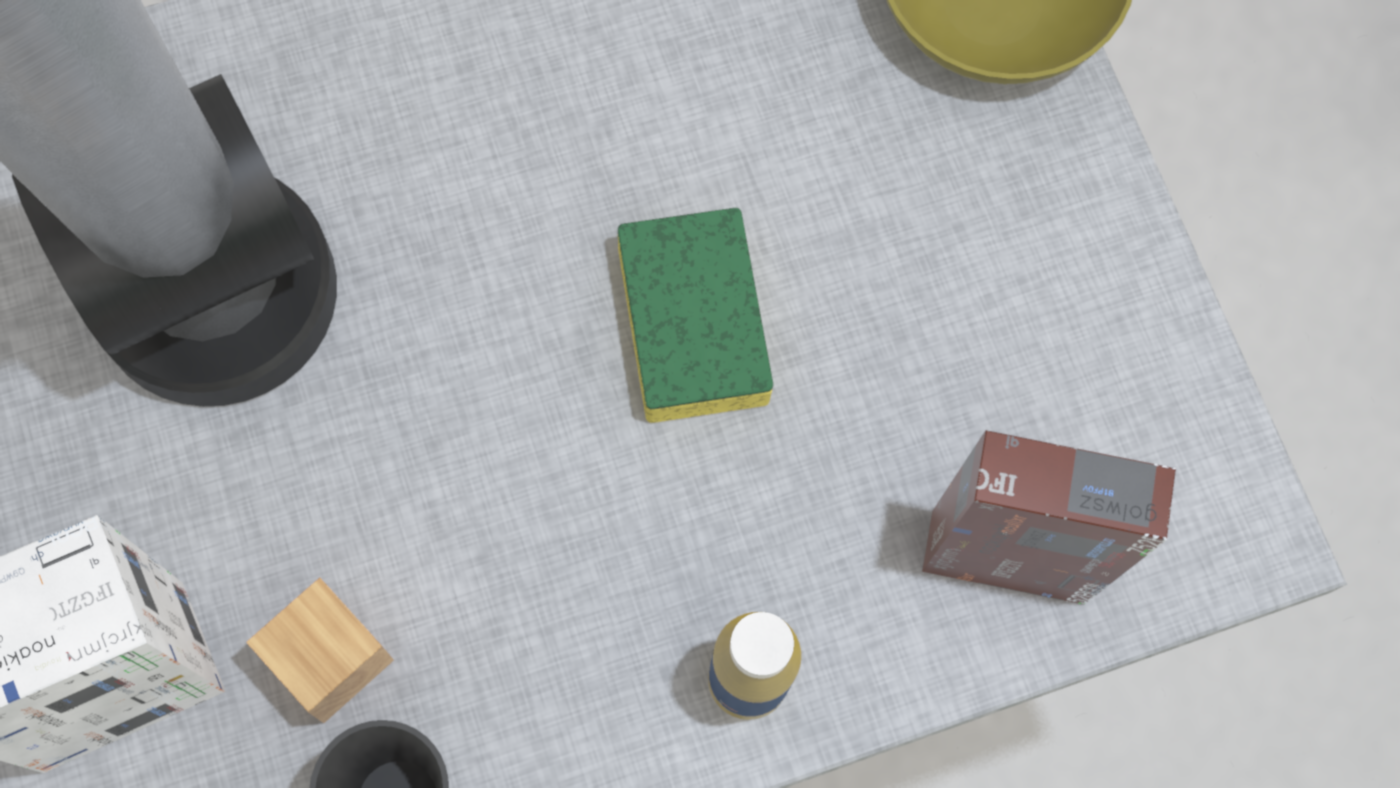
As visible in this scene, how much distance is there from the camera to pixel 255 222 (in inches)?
35.74

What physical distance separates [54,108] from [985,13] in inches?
25.32

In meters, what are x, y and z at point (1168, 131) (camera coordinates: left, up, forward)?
(-0.516, 0.289, 2.026)

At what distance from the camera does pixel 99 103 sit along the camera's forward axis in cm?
64.7

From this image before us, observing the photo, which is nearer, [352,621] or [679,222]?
[352,621]

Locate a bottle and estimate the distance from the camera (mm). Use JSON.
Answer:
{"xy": [753, 665], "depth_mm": 881}

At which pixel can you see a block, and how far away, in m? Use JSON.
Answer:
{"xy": [320, 651], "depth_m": 0.949}

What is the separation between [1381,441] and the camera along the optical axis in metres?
1.930

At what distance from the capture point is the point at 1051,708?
1.839 metres

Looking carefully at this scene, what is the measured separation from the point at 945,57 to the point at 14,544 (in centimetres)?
58.8

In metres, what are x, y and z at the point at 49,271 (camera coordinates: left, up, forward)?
(0.374, 0.070, 1.057)

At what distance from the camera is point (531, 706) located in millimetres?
994

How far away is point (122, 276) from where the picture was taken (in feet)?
2.934

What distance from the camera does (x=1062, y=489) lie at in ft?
2.826

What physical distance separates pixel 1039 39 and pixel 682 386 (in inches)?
12.48

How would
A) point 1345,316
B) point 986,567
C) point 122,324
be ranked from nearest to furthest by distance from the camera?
point 122,324
point 986,567
point 1345,316

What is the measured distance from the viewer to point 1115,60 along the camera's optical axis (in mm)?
2050

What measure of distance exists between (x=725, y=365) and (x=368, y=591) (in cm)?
23.2
